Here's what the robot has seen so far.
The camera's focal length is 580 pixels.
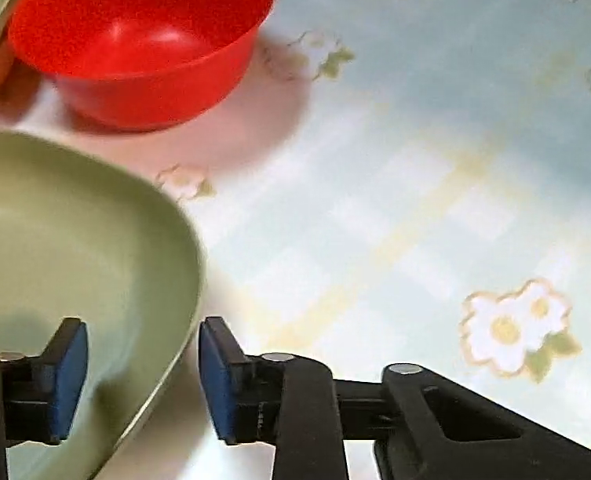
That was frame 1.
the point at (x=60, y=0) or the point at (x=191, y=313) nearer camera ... point at (x=191, y=313)
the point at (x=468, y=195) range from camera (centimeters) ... 23.0
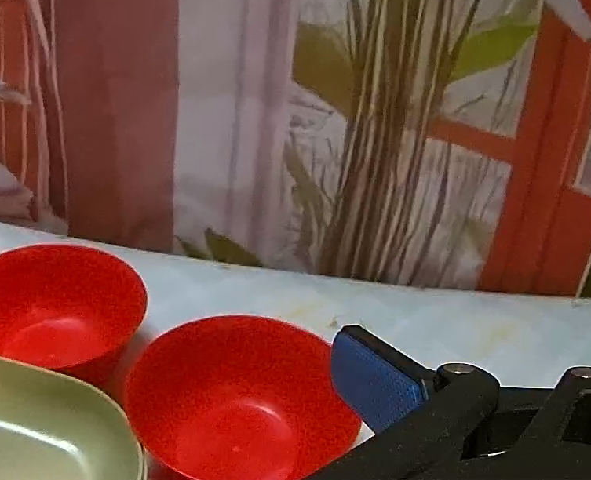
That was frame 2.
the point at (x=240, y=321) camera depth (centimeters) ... 32.4
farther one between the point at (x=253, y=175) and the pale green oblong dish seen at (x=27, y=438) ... point at (x=253, y=175)
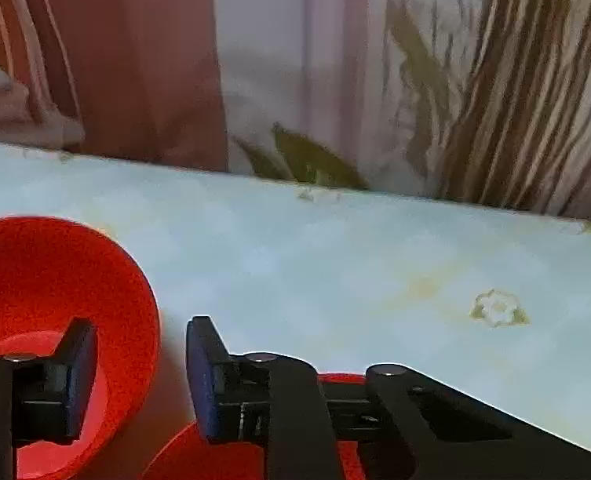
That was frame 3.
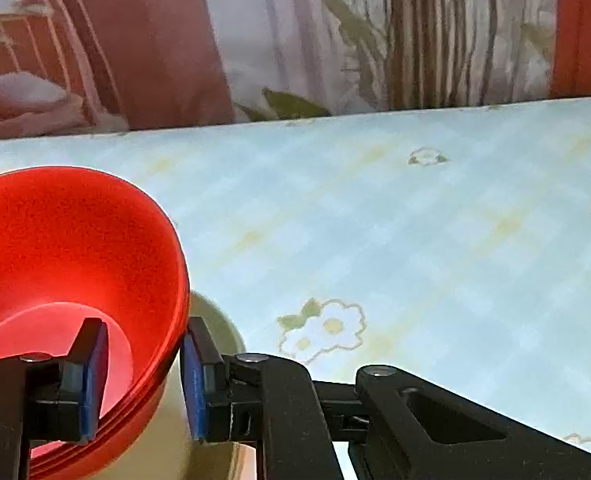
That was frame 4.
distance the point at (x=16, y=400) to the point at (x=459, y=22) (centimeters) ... 43.6
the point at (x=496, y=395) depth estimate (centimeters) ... 26.3
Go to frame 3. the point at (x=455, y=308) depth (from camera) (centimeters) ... 25.1
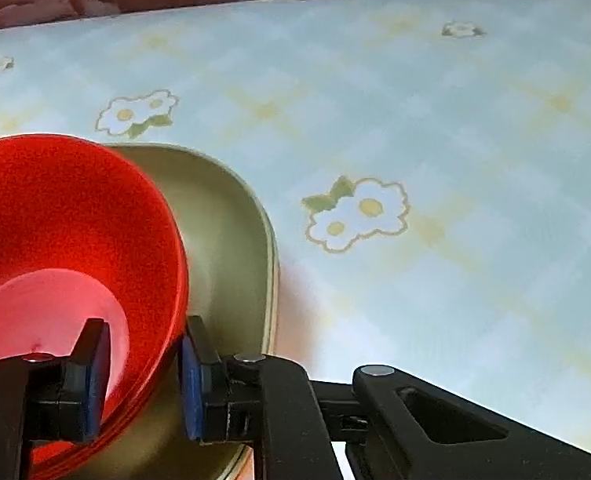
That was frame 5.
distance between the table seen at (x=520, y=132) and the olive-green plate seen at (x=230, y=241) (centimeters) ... 15.7
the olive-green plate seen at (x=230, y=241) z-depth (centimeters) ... 20.0
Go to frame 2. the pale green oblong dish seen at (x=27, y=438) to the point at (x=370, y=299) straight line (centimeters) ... 26.8
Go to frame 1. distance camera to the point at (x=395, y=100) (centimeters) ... 26.3
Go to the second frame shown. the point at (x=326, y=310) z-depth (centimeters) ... 42.7
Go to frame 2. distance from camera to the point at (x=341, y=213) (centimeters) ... 50.2
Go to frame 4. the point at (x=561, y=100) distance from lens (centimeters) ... 42.4
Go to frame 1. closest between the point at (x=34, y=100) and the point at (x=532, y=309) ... point at (x=532, y=309)
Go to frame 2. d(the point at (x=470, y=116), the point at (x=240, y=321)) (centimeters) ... 24.8
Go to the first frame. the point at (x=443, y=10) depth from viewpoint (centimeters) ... 31.0
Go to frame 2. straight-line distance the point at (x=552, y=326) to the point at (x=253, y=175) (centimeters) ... 28.1
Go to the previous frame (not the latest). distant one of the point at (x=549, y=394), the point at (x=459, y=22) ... point at (x=459, y=22)
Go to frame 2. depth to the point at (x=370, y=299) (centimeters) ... 44.6
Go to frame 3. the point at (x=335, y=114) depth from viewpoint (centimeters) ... 34.0
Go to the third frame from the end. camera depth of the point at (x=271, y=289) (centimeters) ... 25.7
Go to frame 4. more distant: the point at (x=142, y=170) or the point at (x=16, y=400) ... point at (x=142, y=170)
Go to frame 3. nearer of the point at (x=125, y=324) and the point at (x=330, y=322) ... point at (x=125, y=324)
